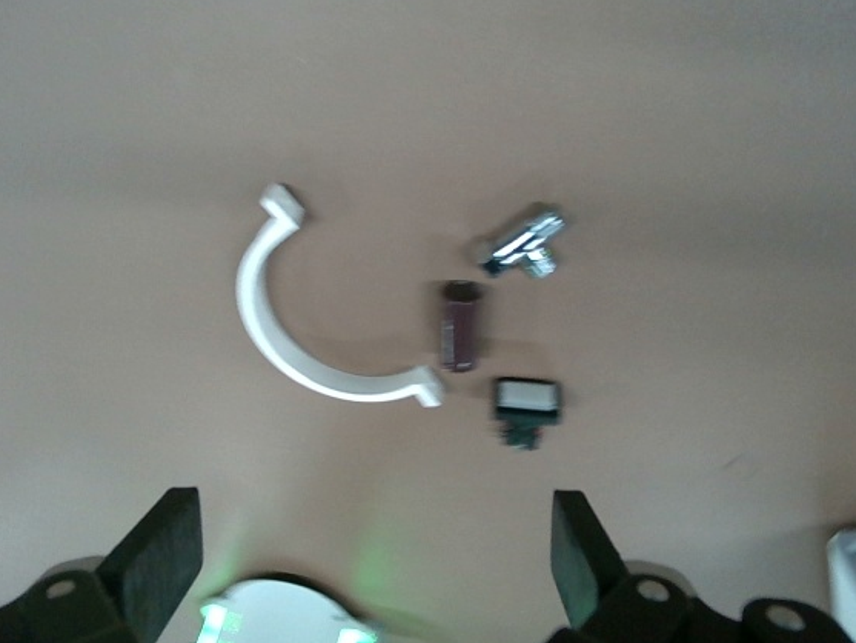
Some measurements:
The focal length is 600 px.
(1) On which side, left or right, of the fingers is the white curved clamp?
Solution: left
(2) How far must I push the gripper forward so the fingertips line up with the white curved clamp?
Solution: 11.9 inches
